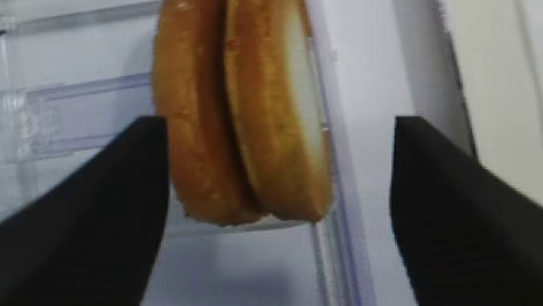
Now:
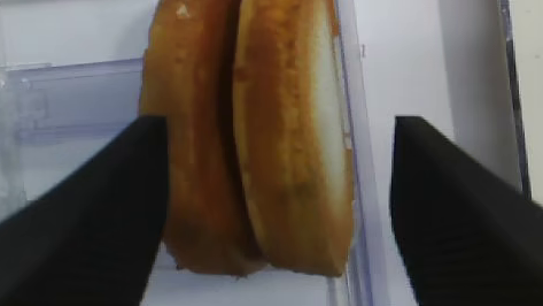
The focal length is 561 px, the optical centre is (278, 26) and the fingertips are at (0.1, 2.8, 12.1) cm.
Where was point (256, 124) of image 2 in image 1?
[244, 80]
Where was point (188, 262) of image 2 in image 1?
[194, 208]
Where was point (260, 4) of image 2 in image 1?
out of view
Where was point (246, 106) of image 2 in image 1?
[236, 68]
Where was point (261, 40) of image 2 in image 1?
[244, 19]
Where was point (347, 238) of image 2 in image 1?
[325, 194]
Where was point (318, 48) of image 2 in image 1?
[289, 23]
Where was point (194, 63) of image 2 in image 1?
[194, 40]
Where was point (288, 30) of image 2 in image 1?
[265, 11]
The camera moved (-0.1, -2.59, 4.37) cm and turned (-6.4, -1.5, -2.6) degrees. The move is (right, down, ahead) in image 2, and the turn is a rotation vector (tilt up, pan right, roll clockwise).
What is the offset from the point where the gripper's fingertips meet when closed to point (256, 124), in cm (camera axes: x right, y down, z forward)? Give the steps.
Same point in image 1: (244, 80)
Lens distortion: small
Without the rotation = (244, 80) rotated by (6.4, 1.5, 2.6) degrees = (258, 16)
Shift in y = 16 − 124 = -108 px
Pixels from centre = 16 − 26 = -10 px
Depth = (focal length × move down − pixels from centre × move ahead) ÷ shift = (561 × (-2.59) − (-10) × 4.37) ÷ (-108) = (-1452.99 − (-43.7)) ÷ (-108) = -1409.29 ÷ (-108) = 13.0 cm
Right of the camera = (x − centre x) × depth ÷ focal length = (256 − 278) × 13.0 ÷ 561 = -0.5 cm
Down from the camera = (y − centre y) × depth ÷ focal length = (124 − 26) × 13.0 ÷ 561 = 2.3 cm
Offset = (right, down, depth) − fingertips = (-0.5, 2.3, 13.0) − (0.1, 2.8, 12.1) = (-0.6, -0.5, 0.9) cm
Between the fingers? maybe
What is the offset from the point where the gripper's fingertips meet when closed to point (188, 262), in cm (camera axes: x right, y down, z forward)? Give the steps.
Same point in image 1: (194, 208)
Lens distortion: small
Without the rotation = (194, 208) rotated by (6.4, 1.5, 2.6) degrees = (205, 137)
Shift in y = 137 − 262 = -125 px
Pixels from centre = 137 − 26 = 111 px
Depth = (focal length × move down − pixels from centre × move ahead) ÷ shift = (561 × (-2.59) − 111 × 4.37) ÷ (-125) = (-1452.99 − 485.07) ÷ (-125) = -1938.06 ÷ (-125) = 15.5 cm
Right of the camera = (x − centre x) × depth ÷ focal length = (188 − 278) × 15.5 ÷ 561 = -2.5 cm
Down from the camera = (y − centre y) × depth ÷ focal length = (262 − 26) × 15.5 ÷ 561 = 6.5 cm
Offset = (right, down, depth) − fingertips = (-2.5, 6.5, 15.5) − (0.1, 2.8, 12.1) = (-2.6, 3.7, 3.4) cm
Between the fingers? no
